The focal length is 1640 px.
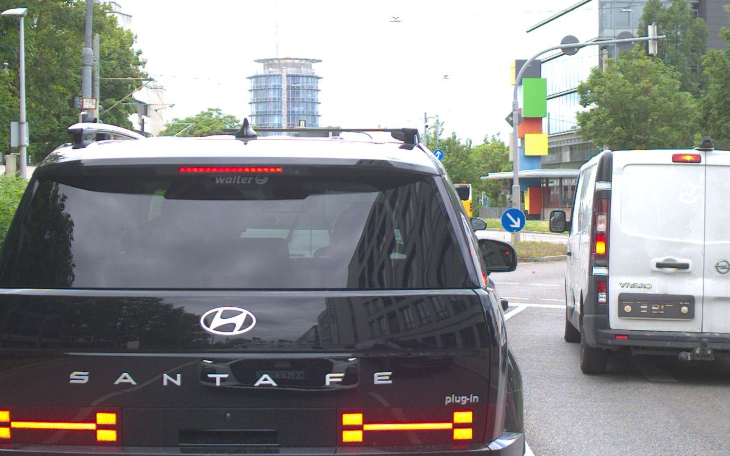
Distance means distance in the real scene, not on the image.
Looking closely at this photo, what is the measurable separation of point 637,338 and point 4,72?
37.4m

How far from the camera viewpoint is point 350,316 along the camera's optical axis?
488cm

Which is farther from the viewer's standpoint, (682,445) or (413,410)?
(682,445)

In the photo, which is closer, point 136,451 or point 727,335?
point 136,451

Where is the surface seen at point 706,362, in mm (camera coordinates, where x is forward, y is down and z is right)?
(13235, 1075, 2746)

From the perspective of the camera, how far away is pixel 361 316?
191 inches

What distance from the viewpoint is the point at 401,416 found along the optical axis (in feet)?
16.2

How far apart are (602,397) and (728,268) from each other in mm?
1558

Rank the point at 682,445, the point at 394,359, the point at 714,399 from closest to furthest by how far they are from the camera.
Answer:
the point at 394,359 → the point at 682,445 → the point at 714,399

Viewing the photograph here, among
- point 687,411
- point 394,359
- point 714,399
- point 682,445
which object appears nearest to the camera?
point 394,359

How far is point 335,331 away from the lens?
4.84m

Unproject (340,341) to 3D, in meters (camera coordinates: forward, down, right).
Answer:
(4.94, 0.34, -0.07)

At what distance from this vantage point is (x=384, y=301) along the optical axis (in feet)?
16.1

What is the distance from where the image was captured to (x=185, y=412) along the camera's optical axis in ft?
16.0

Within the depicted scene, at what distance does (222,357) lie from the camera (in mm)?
4797

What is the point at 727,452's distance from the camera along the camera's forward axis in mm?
9898

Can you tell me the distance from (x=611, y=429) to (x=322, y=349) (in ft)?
21.4

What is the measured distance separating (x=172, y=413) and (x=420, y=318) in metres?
0.80

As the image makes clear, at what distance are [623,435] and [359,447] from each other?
613cm

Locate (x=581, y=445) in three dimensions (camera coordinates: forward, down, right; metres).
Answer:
(10.20, 1.34, 1.34)

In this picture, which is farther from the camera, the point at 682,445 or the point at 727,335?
the point at 727,335

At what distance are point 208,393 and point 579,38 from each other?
4410cm

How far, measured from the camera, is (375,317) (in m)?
4.87
